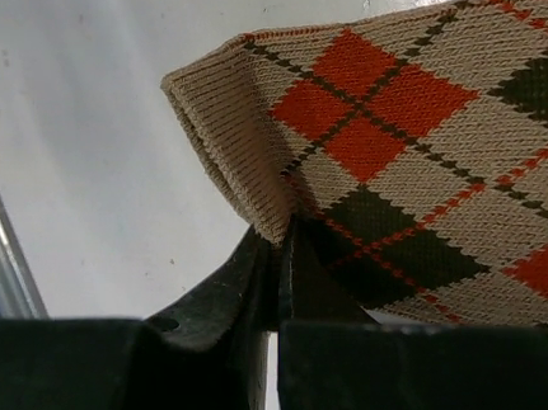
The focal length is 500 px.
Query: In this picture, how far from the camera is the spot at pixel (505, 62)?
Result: 3.6 in or so.
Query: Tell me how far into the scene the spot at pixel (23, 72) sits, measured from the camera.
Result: Looks like 10.0 in.
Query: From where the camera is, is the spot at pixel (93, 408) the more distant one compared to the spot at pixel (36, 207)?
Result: no
